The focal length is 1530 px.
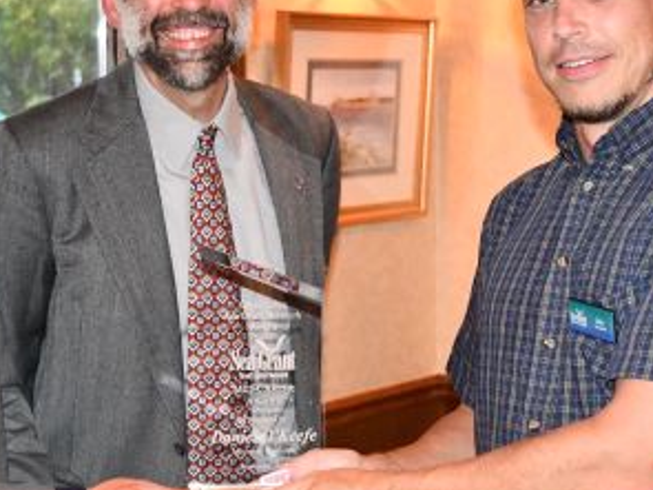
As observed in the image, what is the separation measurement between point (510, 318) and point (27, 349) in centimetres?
79

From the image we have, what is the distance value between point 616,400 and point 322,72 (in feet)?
7.89

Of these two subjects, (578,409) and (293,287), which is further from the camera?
(293,287)

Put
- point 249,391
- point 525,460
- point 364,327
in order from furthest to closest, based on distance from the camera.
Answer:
point 364,327 → point 249,391 → point 525,460

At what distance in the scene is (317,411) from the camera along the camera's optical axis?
2.45 m

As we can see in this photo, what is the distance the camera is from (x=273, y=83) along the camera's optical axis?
3906mm

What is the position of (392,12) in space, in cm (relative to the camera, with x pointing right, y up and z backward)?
(19, 65, -431)

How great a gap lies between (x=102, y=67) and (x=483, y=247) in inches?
76.1

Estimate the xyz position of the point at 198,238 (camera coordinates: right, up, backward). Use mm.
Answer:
(-196, 10, -2352)

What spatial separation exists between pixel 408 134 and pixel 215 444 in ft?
7.25

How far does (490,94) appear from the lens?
14.5 ft

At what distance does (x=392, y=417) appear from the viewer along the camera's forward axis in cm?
439

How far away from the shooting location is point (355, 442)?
167 inches

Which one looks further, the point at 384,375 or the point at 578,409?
the point at 384,375

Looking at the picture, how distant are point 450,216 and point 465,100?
0.35 meters

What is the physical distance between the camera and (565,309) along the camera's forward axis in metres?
1.88

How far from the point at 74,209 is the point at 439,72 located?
7.77ft

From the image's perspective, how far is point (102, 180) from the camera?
2329 millimetres

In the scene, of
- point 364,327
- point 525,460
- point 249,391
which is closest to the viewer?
point 525,460

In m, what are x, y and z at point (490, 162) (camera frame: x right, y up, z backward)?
(0.48, 0.24, -4.44)

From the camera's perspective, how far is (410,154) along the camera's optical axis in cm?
440

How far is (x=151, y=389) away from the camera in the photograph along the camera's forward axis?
2286 mm
